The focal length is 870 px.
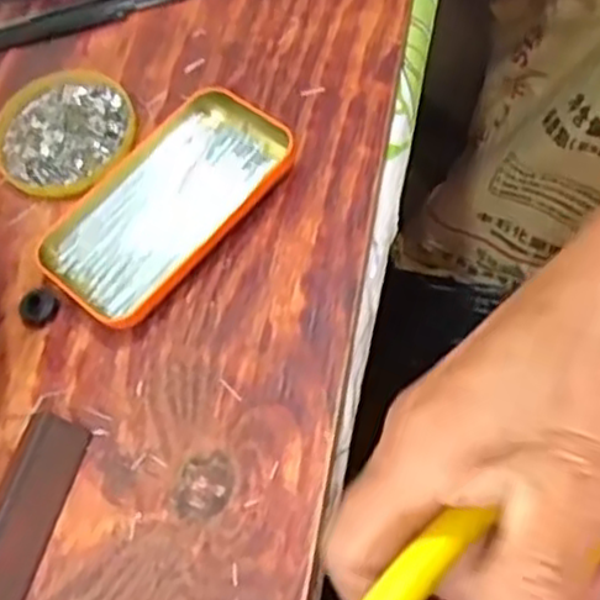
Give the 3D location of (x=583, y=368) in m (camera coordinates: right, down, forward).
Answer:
(0.074, 0.018, 0.224)

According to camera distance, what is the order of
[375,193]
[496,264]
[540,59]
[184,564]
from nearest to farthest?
[184,564] < [375,193] < [540,59] < [496,264]

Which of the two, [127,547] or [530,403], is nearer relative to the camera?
[530,403]

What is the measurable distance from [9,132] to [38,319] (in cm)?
13.8

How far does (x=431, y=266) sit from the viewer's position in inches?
49.66

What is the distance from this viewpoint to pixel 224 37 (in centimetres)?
53.9

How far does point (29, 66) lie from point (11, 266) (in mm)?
151

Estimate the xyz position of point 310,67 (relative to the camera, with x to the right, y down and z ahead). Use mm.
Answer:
(6, -142, 525)

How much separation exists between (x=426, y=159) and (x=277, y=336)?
977 mm

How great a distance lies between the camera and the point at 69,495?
426mm

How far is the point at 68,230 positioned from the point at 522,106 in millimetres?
804

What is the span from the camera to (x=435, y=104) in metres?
1.261

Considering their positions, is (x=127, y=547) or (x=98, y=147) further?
(x=98, y=147)

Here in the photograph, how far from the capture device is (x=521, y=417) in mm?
226

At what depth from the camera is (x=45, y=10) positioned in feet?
1.917

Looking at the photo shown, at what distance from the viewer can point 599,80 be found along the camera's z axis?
37.43 inches

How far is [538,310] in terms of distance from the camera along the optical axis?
0.769ft

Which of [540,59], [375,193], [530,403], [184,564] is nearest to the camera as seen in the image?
[530,403]

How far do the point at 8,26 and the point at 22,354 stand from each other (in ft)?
0.815

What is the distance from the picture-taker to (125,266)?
1.565 ft

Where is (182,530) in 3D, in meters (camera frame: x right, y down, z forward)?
(-0.055, 0.107, 0.410)

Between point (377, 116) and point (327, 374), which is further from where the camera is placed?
point (377, 116)

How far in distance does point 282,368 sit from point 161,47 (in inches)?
9.44
